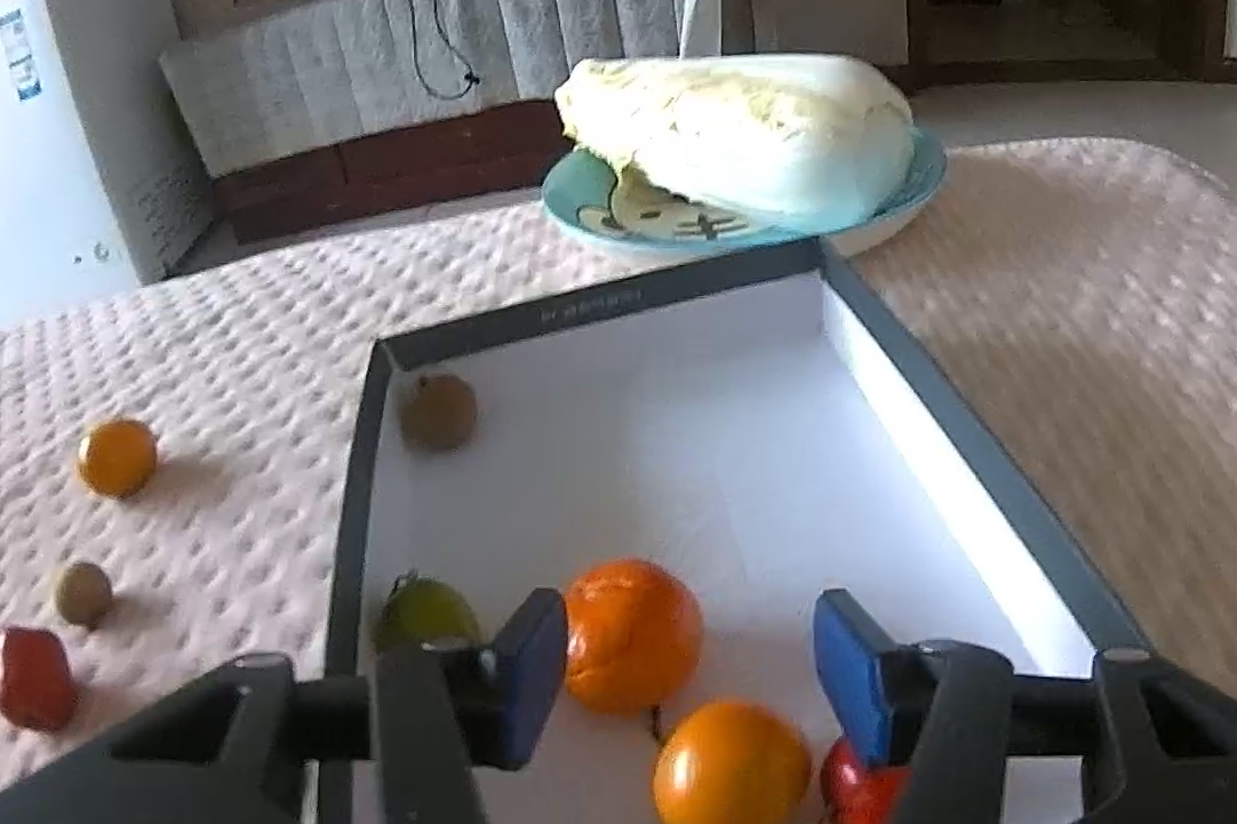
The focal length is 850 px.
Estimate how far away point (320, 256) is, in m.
0.47
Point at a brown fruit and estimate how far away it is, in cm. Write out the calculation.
Pixel: (438, 417)
Opposite edges: (438, 375), (438, 450)
Size in the image = 450 - 375 = 75 px
Actual size ≈ 2.8 cm
Depth = focal length * actual size / size in the image = 850 * 2.8 / 75 = 31.7 cm
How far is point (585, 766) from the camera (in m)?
0.19
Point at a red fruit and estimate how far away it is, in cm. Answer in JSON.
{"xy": [32, 680], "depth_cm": 20.2}
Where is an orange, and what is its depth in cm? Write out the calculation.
Pixel: (635, 618)
Opposite edges: (633, 559), (633, 711)
Size in the image = 711 - 559 = 152 px
Actual size ≈ 3.7 cm
Depth = focal length * actual size / size in the image = 850 * 3.7 / 152 = 20.7 cm
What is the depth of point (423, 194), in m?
1.72
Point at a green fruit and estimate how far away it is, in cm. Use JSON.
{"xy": [420, 614], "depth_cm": 21.1}
